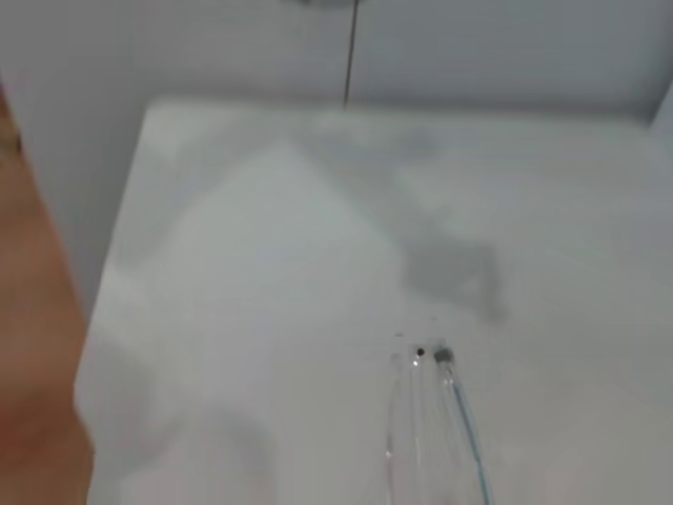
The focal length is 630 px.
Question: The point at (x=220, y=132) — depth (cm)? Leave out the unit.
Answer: 63.6

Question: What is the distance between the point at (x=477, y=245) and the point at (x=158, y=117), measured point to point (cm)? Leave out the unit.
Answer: 33.8

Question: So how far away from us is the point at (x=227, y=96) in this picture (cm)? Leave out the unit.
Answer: 69.8

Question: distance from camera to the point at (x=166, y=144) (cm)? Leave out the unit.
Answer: 61.3

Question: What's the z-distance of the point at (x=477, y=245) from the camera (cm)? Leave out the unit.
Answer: 57.0

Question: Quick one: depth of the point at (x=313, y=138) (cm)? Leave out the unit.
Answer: 64.8

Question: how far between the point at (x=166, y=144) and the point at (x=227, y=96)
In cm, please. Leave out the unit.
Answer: 11.7

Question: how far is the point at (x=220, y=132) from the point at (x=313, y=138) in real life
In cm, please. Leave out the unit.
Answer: 9.3

